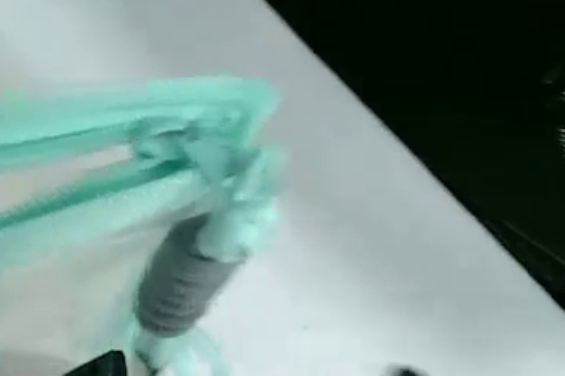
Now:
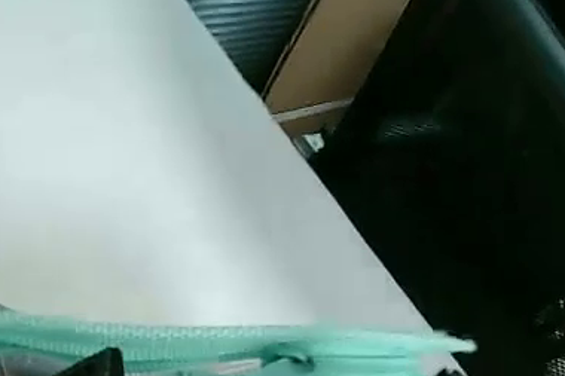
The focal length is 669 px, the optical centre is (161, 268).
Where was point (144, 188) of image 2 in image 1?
[7, 30]
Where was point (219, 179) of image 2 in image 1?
out of view
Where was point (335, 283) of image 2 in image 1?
[281, 97]
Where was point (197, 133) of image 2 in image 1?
out of view
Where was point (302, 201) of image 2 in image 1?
out of view
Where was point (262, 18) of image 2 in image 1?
out of view
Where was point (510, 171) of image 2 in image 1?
out of view
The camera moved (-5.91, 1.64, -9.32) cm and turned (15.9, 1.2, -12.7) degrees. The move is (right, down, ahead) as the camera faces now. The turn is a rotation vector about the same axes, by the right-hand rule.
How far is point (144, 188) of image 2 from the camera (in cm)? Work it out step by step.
Same point in image 1: (7, 30)
Lens distortion: small
Corrected for the turn = (7, 30) rotated by (-15.9, -1.2, 12.7) degrees = (35, 196)
Shift in x = 35 - 144 = -109 px
Pixels from centre = 35 - 161 = -126 px
Depth = (focal length * move right - pixels from centre * move ahead) / shift = (669 * (-5.91) - (-126) * (-9.32)) / (-109) = (-3953.79 - 1174.32) / (-109) = -5128.11 / (-109) = 47.0 cm
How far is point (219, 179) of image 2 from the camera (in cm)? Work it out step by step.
Same point in image 1: out of view, so can't triangulate
Depth: about 50.6 cm
